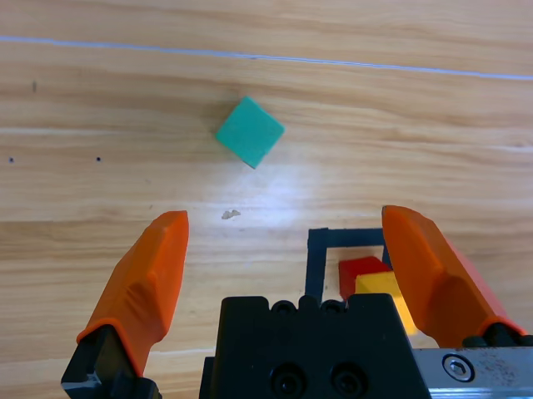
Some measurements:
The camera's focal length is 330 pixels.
- the green cube_width: 4.1 centimeters.
- the green cube z distance from camera: 25.0 centimeters.
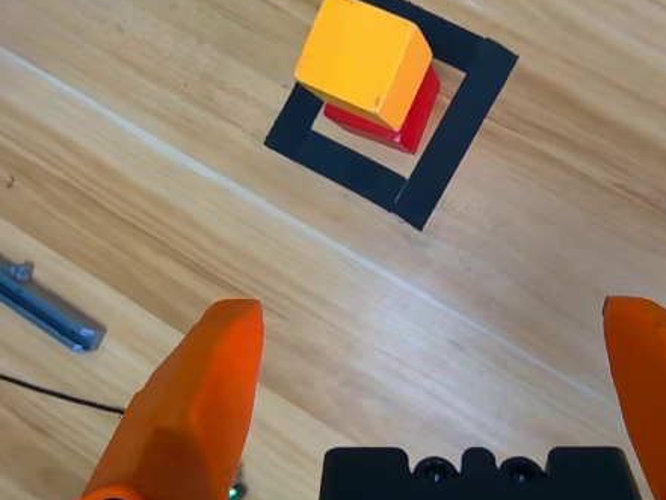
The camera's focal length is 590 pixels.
- the yellow cube_width: 5.1 centimeters.
- the tape square z distance from camera: 31.0 centimeters.
